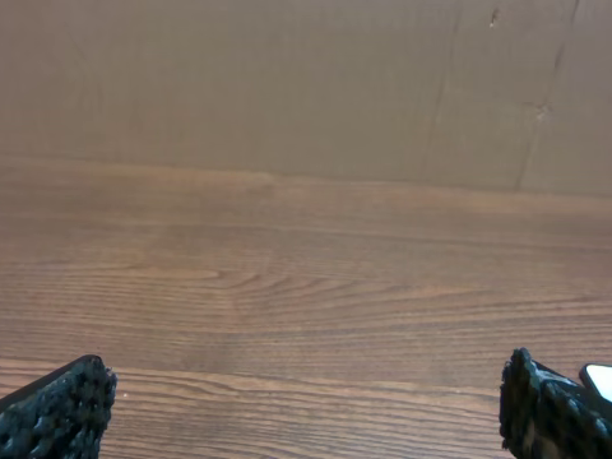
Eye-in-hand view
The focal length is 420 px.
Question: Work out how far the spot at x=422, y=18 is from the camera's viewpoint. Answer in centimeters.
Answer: The spot at x=422, y=18 sits about 51.8 centimeters away.

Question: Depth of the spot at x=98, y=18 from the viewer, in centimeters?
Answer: Depth: 53.4 centimeters.

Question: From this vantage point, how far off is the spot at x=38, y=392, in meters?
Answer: Estimated at 0.074 meters.

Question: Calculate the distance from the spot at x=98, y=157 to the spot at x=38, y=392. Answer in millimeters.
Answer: approx 626 millimeters

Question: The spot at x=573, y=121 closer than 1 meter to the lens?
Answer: yes

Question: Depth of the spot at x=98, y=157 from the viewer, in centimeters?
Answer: The camera is 62.5 centimeters from the spot at x=98, y=157.

